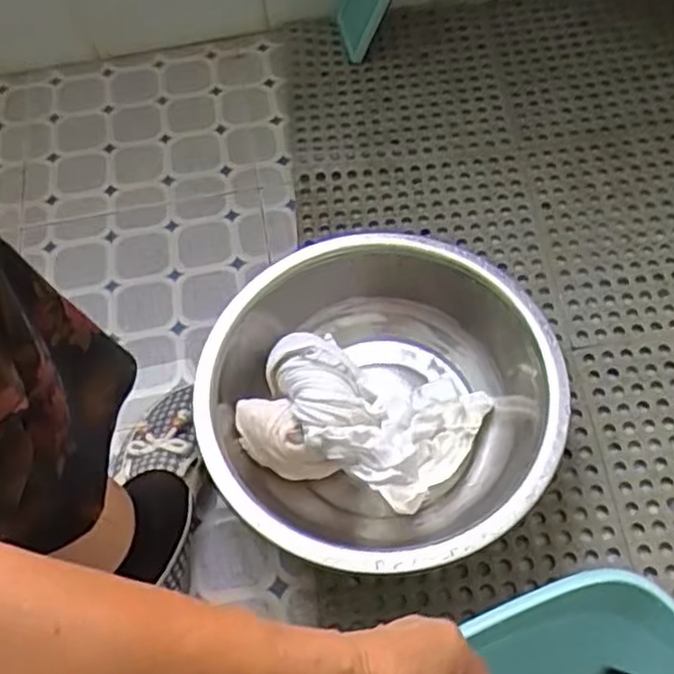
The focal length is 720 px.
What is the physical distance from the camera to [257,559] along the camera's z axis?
69.9cm

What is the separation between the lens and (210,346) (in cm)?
65.8

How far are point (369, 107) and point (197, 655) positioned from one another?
30.40 inches

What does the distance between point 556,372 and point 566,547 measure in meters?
0.163

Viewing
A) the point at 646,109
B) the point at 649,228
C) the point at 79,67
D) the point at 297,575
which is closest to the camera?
the point at 297,575

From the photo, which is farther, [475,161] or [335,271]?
[475,161]

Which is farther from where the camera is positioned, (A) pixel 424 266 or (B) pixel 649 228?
(B) pixel 649 228

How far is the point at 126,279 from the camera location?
86.9 centimetres

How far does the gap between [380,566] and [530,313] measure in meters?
0.267

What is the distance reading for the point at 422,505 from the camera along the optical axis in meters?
0.679

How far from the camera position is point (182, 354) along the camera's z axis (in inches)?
31.91

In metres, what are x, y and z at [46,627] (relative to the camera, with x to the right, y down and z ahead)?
(-0.116, 0.116, 0.290)

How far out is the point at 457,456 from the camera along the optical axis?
673 mm

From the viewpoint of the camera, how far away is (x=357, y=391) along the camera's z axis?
65.7 centimetres

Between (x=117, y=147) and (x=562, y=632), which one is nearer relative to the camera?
(x=562, y=632)

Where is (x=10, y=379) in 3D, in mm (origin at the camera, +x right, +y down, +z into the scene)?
(-155, 20, 345)

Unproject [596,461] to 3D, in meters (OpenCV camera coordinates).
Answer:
(0.252, 0.120, 0.694)

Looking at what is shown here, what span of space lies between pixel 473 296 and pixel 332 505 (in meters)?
0.249

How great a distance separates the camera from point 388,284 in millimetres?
733

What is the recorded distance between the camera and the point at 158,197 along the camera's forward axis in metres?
0.935

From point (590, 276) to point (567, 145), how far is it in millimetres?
191

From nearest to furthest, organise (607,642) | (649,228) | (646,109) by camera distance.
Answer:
1. (607,642)
2. (649,228)
3. (646,109)

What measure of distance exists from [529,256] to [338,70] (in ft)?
1.280
